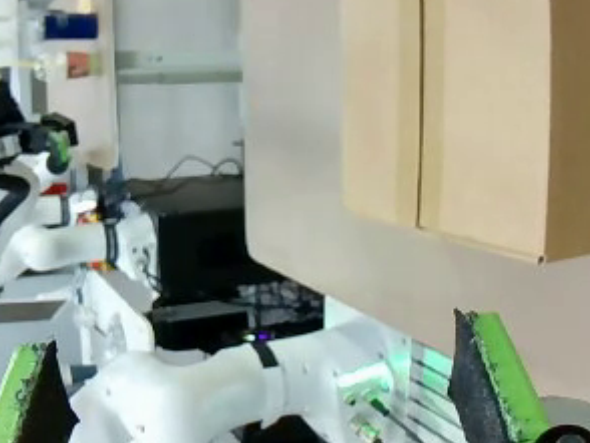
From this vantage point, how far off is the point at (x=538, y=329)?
About 0.591 m

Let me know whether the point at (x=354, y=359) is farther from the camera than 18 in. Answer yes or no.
Yes

